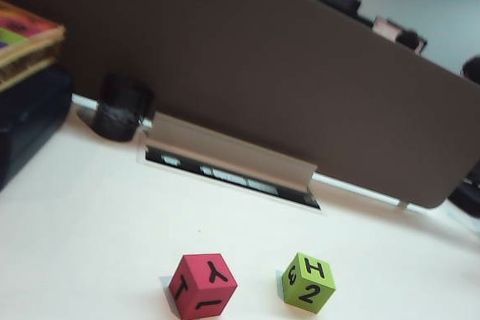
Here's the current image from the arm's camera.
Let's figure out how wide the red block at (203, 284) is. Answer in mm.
Roughly 78 mm
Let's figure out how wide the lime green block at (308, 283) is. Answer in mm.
Roughly 72 mm
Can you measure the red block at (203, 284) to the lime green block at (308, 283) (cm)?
Roughly 15.6 cm
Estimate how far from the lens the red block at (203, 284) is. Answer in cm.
Roughly 39.4 cm
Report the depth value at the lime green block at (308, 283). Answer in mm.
Roughly 485 mm
